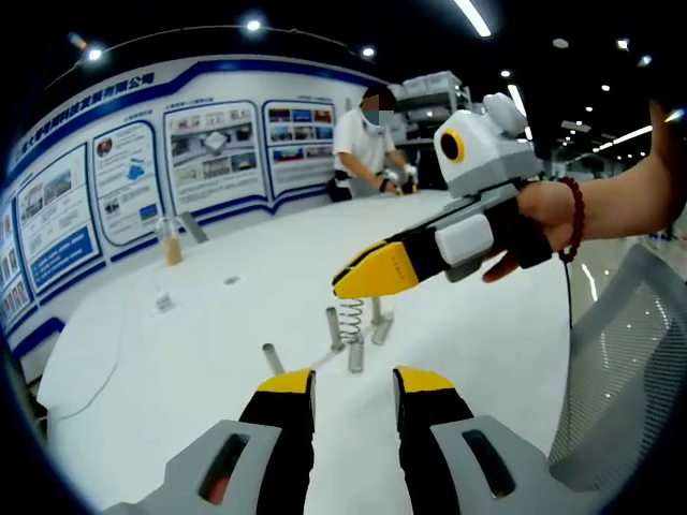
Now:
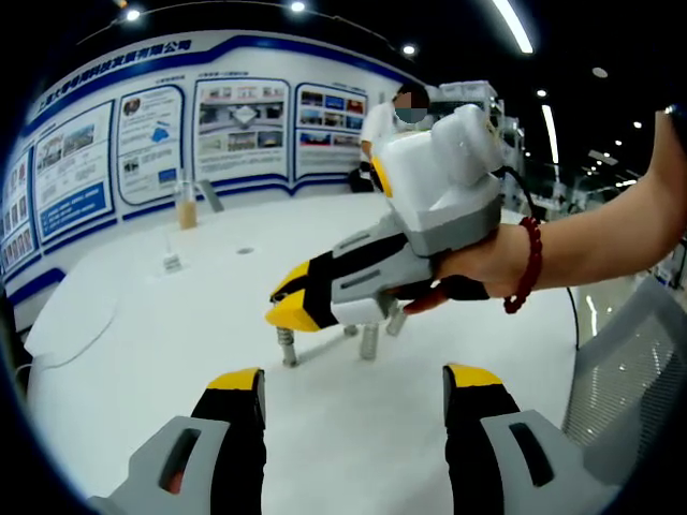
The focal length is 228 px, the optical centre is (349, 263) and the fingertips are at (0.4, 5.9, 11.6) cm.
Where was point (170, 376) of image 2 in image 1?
[180, 410]
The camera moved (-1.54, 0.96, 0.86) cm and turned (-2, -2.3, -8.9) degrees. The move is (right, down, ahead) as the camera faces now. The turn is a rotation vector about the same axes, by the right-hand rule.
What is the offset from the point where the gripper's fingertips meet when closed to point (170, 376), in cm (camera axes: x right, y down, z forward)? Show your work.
Same point in image 1: (180, 410)
Lens distortion: too large to triangulate
Estimated depth ≈ 16.4 cm
Right of the camera ≈ -19.1 cm
Down from the camera ≈ 12.1 cm
From the fingertips = (right, down, depth) - fingertips = (-19.1, 12.1, 16.4) - (0.4, 5.9, 11.6) = (-19.5, 6.2, 4.8) cm
Between the fingers? no
